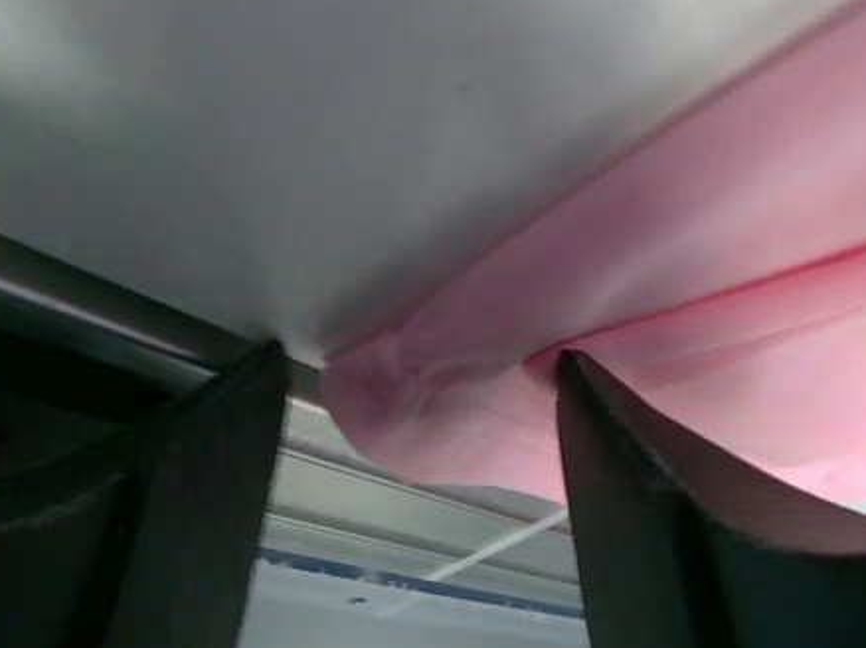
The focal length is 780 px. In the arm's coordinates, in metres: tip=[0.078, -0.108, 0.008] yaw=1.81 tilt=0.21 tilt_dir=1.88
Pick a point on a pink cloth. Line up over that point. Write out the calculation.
Pink cloth: at (831, 269)
Going straight down, the gripper lands at: (417, 361)
Gap right in the picture ≈ 0.074 m
Gap up in the picture ≈ 0.021 m
Picture right, in the arm's axes = (cos(yaw), sin(yaw)) = (cos(1.81), sin(1.81)) = (-0.237, 0.972)
Picture up, in the arm's axes = (-sin(yaw), cos(yaw)) = (-0.972, -0.237)
Move = gap right × picture right + gap up × picture up = 0.074 × (-0.237, 0.972) + 0.021 × (-0.972, -0.237) = (-0.038, 0.067) m
New position = tip + move = (0.078, -0.108) + (-0.038, 0.067) = (0.040, -0.041) m
Distance to move = √((-0.038)² + 0.067²) = 0.077 m
Already lined up (within 0.02 m)? 0.077 ≥ 0.02, so no
